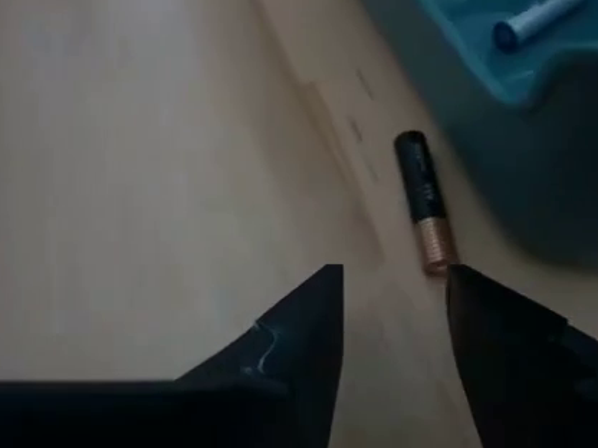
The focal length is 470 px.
Input: What's the spacing between the jaw tips and the teal plastic tray @ (574, 158)? Measure in centimetres. No need to be exact.
Output: 5 cm.
Input: Tell me the sideways offset of the duracell @ (423, 201) relative to the end effector. Measure in centimetres. No need to be exact.
Output: Right by 1 cm.
Input: Please report the up or down distance, in the wrist camera image, between the gripper's pointing line and the duracell @ (423, 201). Measure in centimetres. No need to be exact.
Output: Up by 1 cm.
Input: How far forward is the duracell @ (423, 201), measured from the fingertips along where the gripper points? Measure in centimetres. No need to be exact.
Output: 3 cm.
